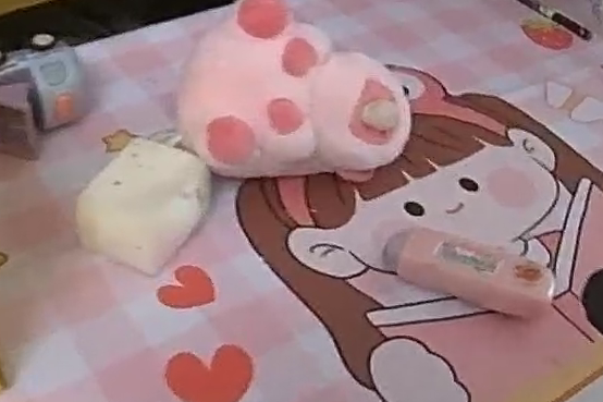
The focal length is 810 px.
Give me the width of the pink plush toy, please. Reply in plain English. -> Roughly 3.9 inches.
Where along the depth axis is the pink plush toy, counting from the camera? Reply in plain English. -> Its depth is about 13.7 inches.
